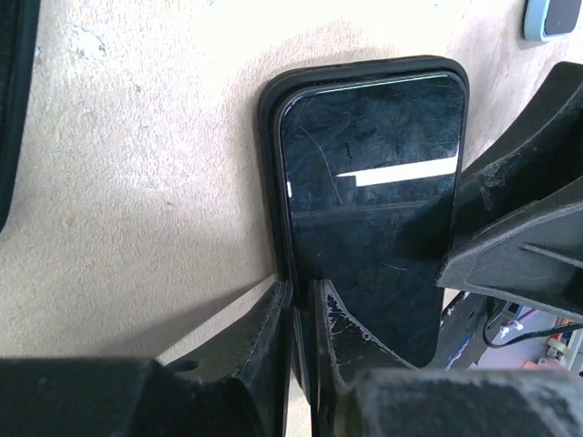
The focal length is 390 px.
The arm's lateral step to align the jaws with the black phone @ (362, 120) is 2.1 cm right.
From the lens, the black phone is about 13.8 cm away.
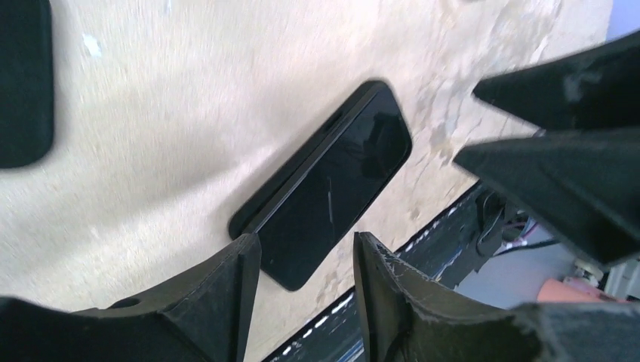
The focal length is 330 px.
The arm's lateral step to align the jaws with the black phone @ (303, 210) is 0.7 cm left.
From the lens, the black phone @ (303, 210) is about 22.4 cm away.
